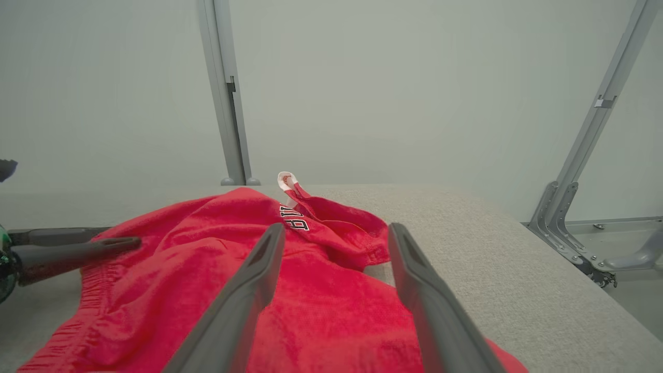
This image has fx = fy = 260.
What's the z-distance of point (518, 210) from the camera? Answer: about 83.5 centimeters
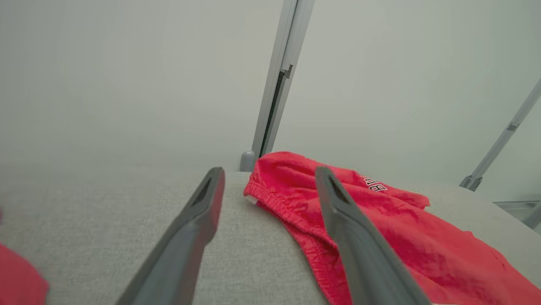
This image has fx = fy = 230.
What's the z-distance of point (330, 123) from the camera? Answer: about 70.2 centimeters
